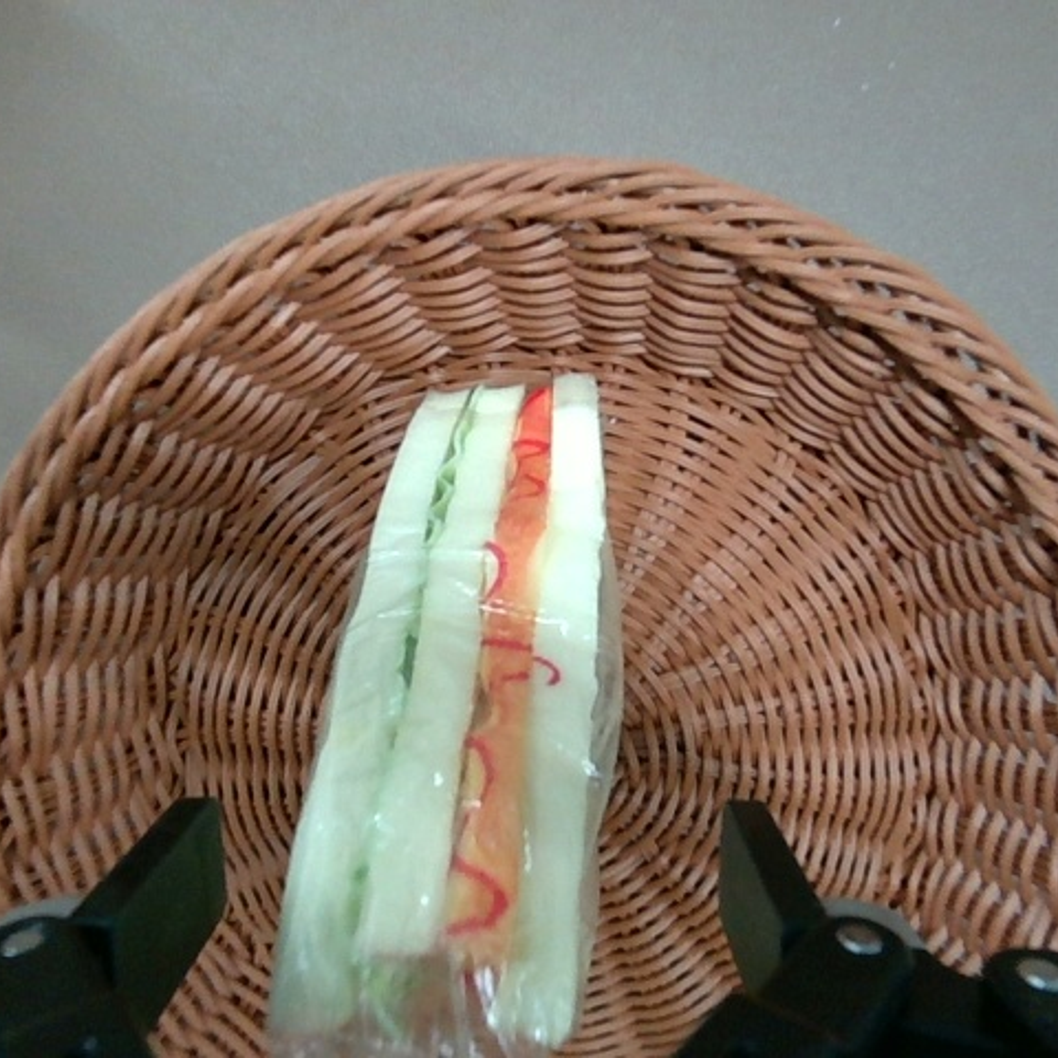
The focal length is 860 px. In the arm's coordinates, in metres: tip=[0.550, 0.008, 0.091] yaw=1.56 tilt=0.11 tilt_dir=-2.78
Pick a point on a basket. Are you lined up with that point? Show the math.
Basket: at (889, 554)
Where the gripper would land: (478, 814)
Gap right in the picture ≈ 0.106 m
Gap up in the picture ≈ 0.042 m
Picture right, in the arm's axes = (cos(yaw), sin(yaw)) = (cos(1.56), sin(1.56)) = (0.011, 1.000)
Picture up, in the arm's axes = (-sin(yaw), cos(yaw)) = (-1.000, 0.011)
Move = gap right × picture right + gap up × picture up = 0.106 × (0.011, 1.000) + 0.042 × (-1.000, 0.011) = (-0.041, 0.106) m
New position = tip + move = (0.550, 0.008) + (-0.041, 0.106) = (0.509, 0.114) m
Distance to move = √((-0.041)² + 0.106²) = 0.114 m
Lined up (within 0.02 m)? 0.114 ≥ 0.02, so no
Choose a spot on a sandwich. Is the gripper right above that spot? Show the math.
Sandwich: at (483, 662)
Where the gripper would land: (478, 814)
Gap right in the picture ≈ 0.002 m
Gap up in the picture ≈ 0.030 m
Picture right, in the arm's axes = (cos(yaw), sin(yaw)) = (cos(1.56), sin(1.56)) = (0.011, 1.000)
Picture up, in the arm's axes = (-sin(yaw), cos(yaw)) = (-1.000, 0.011)
Move = gap right × picture right + gap up × picture up = 0.002 × (0.011, 1.000) + 0.030 × (-1.000, 0.011) = (-0.030, 0.002) m
New position = tip + move = (0.550, 0.008) + (-0.030, 0.002) = (0.520, 0.010) m
Distance to move = √((-0.030)² + 0.002²) = 0.030 m
Lined up (within 0.02 m)? 0.030 ≥ 0.02, so no
